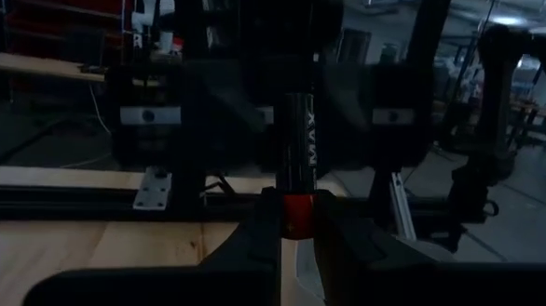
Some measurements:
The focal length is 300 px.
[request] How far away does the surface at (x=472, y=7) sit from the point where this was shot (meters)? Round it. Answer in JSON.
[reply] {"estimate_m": 4.2}
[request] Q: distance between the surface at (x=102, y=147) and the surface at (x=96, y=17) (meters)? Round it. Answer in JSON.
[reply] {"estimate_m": 1.5}
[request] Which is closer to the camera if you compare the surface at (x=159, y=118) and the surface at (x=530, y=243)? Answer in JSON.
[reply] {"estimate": "surface at (x=159, y=118)"}
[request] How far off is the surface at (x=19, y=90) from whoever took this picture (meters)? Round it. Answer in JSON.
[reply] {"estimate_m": 3.0}
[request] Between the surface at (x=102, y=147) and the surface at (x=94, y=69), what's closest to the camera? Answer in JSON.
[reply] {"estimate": "surface at (x=94, y=69)"}
